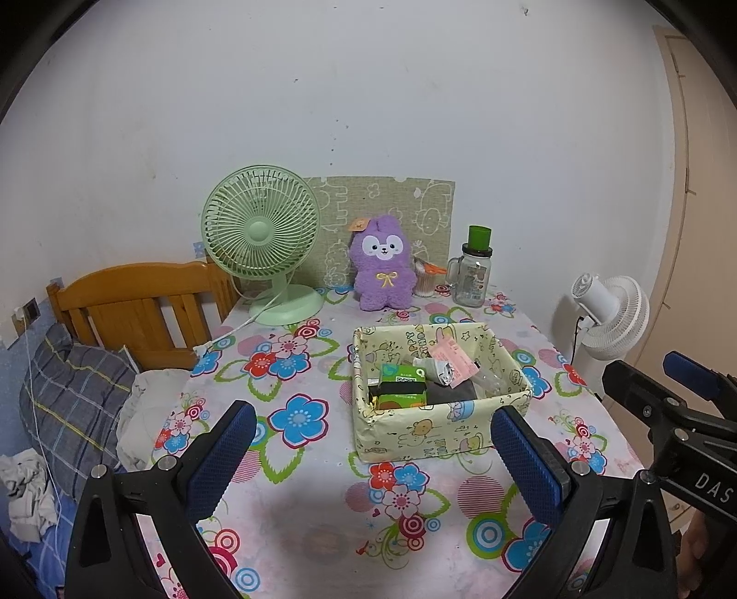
Taking depth into account, the green cap near column 479, row 236 and the pale yellow fabric box near column 410, row 433 are 47.4 cm apart.
Comparing the green cap with the pale yellow fabric box, the nearer to the camera is the pale yellow fabric box.
The purple plush bunny is approximately 12.1 cm in width.
The segment joining the purple plush bunny near column 380, row 250 and the wooden headboard near column 129, row 284 has a length of 75.9 cm.
